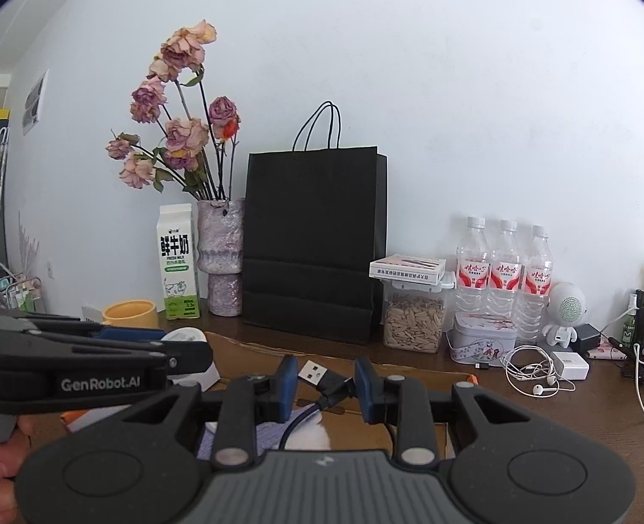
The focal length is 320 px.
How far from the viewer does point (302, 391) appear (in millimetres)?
349

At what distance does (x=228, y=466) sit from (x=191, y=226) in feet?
1.979

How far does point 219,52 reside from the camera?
2.179ft

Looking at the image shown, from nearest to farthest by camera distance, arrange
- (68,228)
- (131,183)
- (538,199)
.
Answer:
(538,199) → (131,183) → (68,228)

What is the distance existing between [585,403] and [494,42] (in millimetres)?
663

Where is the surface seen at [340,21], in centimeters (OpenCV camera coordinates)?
(3.8, -53.5, 55.4)

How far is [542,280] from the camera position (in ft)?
1.507

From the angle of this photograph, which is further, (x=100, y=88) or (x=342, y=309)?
(x=100, y=88)

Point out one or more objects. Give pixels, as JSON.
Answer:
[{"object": "black USB cable", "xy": [325, 384]}]

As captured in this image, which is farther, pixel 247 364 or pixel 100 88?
pixel 100 88

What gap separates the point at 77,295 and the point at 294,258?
3.807ft

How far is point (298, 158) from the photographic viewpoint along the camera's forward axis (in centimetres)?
53.8

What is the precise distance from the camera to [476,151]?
515mm

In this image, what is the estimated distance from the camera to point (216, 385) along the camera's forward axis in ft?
1.230

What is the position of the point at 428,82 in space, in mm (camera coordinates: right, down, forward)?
(203, -353, 521)

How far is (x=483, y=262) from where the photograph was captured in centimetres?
50.3

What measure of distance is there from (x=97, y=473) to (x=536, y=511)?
0.079m

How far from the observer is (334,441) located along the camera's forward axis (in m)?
0.287
